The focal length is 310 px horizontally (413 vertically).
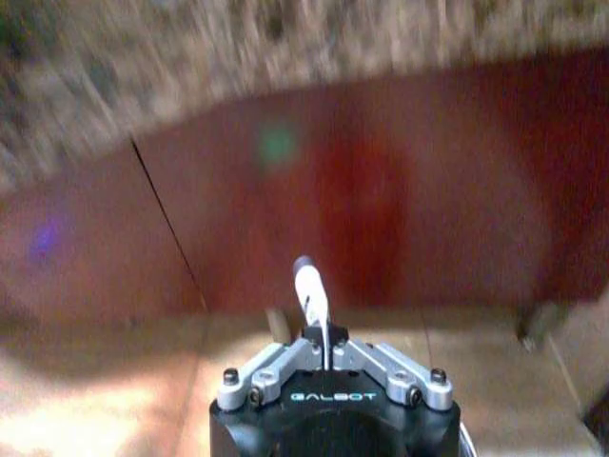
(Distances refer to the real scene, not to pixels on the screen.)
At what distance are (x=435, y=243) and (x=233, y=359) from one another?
1.909 feet

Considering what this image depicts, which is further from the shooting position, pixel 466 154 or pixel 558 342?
pixel 558 342

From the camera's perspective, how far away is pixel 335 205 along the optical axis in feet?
1.585

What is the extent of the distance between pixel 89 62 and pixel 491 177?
0.499 m

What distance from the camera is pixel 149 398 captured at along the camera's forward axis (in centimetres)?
82.1

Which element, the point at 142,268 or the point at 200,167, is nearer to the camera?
the point at 200,167

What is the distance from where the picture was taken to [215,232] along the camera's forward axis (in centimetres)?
53.2

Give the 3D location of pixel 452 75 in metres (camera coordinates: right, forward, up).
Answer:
(0.172, 0.366, 0.142)

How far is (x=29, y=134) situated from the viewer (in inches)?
13.27

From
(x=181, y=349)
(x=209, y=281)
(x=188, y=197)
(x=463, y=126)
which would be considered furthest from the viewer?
(x=181, y=349)

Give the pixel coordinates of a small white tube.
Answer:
[310, 287]

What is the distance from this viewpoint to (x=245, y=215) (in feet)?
1.660

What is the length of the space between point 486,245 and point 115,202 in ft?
2.020

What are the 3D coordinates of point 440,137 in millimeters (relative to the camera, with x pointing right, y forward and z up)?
(176, 411, 98)

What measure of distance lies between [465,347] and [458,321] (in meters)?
0.058

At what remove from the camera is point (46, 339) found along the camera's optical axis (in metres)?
0.992

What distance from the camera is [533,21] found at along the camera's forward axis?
0.294 m

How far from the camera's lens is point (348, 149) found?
0.427 m
